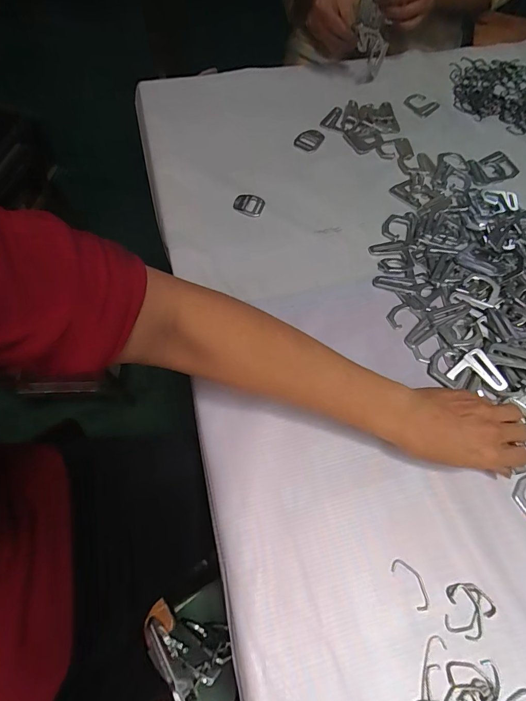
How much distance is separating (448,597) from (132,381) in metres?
1.05

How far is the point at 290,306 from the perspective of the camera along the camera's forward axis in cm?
43.1

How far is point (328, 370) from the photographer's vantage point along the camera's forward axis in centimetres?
30.0

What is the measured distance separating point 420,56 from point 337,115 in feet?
0.90

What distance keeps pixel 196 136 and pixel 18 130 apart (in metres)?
0.30

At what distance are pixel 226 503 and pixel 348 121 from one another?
22.62 inches

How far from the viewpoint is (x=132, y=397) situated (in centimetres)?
122.0

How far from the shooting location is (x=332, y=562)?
32.5 cm

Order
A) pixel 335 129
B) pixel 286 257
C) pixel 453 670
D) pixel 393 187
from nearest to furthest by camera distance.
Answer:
pixel 453 670, pixel 286 257, pixel 393 187, pixel 335 129

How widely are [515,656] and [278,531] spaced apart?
0.662ft

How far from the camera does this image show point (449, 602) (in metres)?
0.31

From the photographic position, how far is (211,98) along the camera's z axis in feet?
2.29

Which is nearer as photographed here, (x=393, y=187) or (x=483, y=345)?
(x=483, y=345)

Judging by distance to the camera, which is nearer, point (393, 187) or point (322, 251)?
point (322, 251)

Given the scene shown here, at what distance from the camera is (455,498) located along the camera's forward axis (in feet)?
1.13

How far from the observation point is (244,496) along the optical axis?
13.55 inches

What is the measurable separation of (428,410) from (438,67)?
0.69 metres

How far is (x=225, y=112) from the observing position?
2.402ft

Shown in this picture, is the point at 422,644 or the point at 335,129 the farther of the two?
the point at 335,129

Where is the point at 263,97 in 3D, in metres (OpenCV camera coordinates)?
(0.001, -0.490, 0.716)

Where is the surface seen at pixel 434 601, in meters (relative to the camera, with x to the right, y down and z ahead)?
(0.139, 0.202, 0.313)

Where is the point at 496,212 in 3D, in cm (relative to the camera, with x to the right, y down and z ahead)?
(31.9, -18.8, 50.1)

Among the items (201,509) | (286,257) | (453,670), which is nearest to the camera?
(453,670)
